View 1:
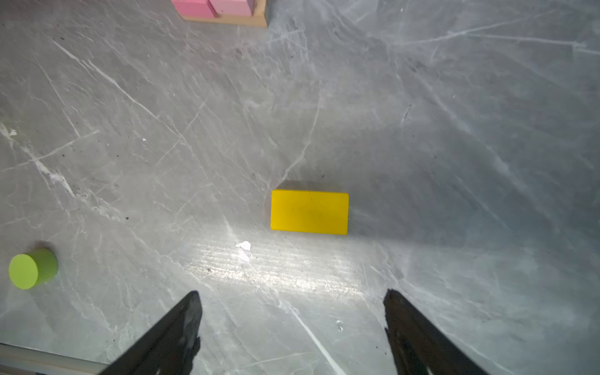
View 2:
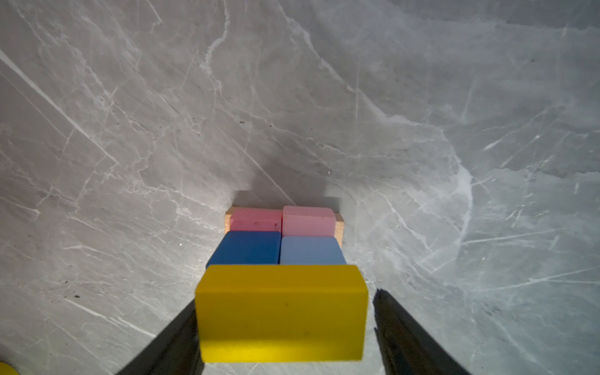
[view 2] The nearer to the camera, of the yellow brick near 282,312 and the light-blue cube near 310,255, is the yellow brick.
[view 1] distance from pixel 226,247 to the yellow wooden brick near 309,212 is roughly eight centimetres
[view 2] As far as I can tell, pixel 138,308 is sixteen centimetres from the camera.
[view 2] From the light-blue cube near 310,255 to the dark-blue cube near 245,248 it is three centimetres.
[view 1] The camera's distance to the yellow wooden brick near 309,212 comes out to sixteen centimetres.
